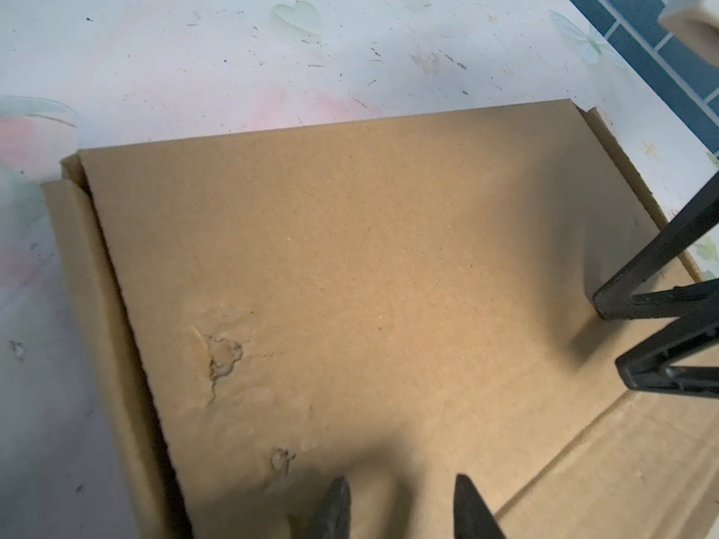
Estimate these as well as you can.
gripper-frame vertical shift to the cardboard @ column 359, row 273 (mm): up 36
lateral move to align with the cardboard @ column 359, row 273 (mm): left 14
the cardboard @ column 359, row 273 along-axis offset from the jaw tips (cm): 6
